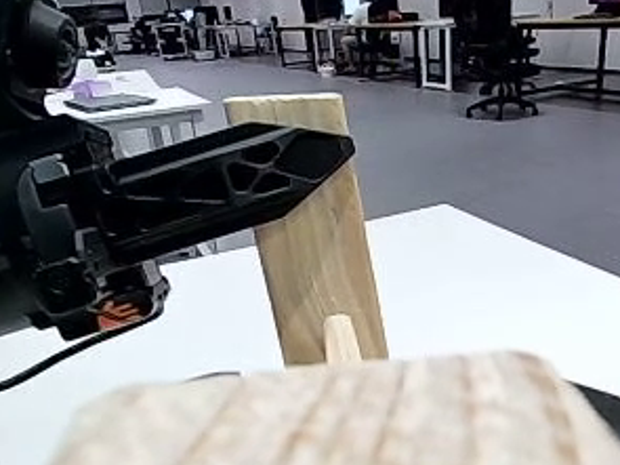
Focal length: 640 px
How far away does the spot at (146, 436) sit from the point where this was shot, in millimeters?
around 66 mm
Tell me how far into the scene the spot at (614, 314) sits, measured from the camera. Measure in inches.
around 21.1 in
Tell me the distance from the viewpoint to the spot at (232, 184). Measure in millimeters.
around 199 mm
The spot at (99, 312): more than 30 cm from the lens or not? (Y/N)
N
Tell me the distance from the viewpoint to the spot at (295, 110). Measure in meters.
around 0.214 m
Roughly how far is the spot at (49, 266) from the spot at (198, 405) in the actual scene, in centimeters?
around 13.3 cm
